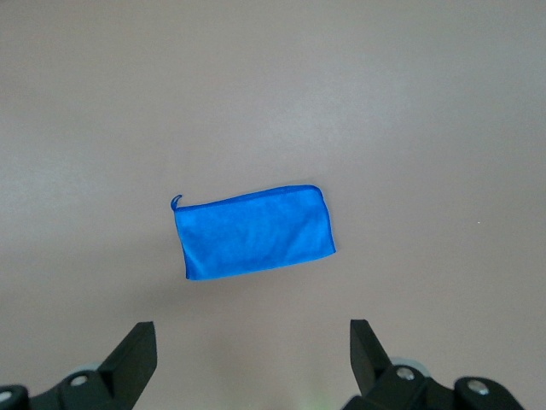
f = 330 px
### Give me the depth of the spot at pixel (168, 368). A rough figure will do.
69 cm

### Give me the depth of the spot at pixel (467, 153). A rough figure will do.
63 cm

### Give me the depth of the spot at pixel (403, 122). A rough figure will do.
62 cm

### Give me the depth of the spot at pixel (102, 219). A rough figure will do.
65 cm

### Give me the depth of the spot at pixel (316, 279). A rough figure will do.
66 cm

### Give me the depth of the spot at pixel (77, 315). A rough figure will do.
67 cm

